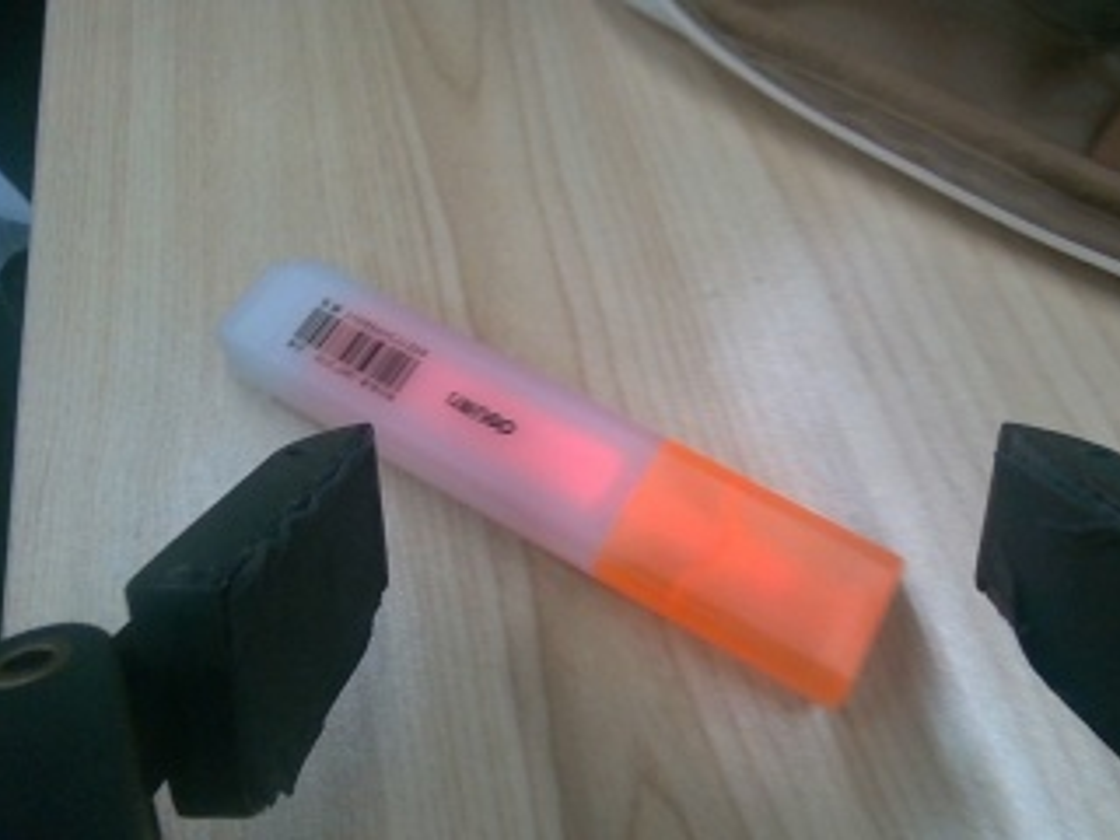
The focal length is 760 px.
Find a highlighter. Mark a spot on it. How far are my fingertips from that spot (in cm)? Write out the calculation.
Where the fingertips would meet: at (674, 463), depth: about 11.2 cm
Highlighter: at (575, 474), depth: about 11.7 cm
Ahead = object depth - fingertip depth = 11.7 - 11.2 = 0.5 cm
Right of the fingertips: about -1.5 cm
Down from the fingertips: about 0.2 cm
Total distance = sqrt(ahead^2 + right^2 + down^2) = sqrt(0.5^2 + (-1.5)^2 + 0.2^2) = 1.6 cm
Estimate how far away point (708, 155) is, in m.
0.16
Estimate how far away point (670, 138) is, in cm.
16.2
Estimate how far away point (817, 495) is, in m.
0.13
